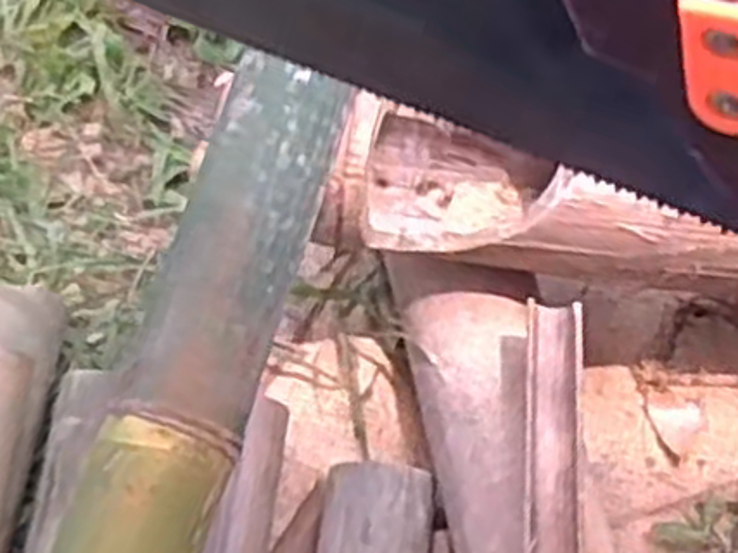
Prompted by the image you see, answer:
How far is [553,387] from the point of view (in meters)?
0.60

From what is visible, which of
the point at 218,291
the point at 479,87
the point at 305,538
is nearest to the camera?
the point at 479,87

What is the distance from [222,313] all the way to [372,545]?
189 mm

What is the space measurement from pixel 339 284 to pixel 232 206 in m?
0.23

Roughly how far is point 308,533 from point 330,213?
19.6cm

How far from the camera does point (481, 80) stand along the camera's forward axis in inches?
15.19

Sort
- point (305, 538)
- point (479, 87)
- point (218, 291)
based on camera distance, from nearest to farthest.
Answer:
point (479, 87) < point (218, 291) < point (305, 538)

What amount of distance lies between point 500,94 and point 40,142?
20.64 inches

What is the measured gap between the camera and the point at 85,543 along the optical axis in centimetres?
47.9

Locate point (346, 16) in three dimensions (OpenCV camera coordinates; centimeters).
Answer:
(-0.8, -9.0, 39.3)

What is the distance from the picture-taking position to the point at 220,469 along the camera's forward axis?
19.64 inches

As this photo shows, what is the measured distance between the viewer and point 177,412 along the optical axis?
0.49 metres

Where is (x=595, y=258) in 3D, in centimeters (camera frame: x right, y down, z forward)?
(12.3, -1.0, 61.3)

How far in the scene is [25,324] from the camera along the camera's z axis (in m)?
0.70

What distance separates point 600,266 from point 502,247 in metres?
0.06

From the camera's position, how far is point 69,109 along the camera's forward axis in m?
0.84

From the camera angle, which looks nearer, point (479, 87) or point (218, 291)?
point (479, 87)

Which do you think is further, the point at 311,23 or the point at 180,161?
the point at 180,161

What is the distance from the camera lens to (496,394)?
630mm

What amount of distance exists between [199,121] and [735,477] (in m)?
0.45

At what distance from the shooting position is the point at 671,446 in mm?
675

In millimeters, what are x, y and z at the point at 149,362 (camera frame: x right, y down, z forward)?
(-92, 36, 503)

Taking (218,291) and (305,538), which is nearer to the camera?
(218,291)
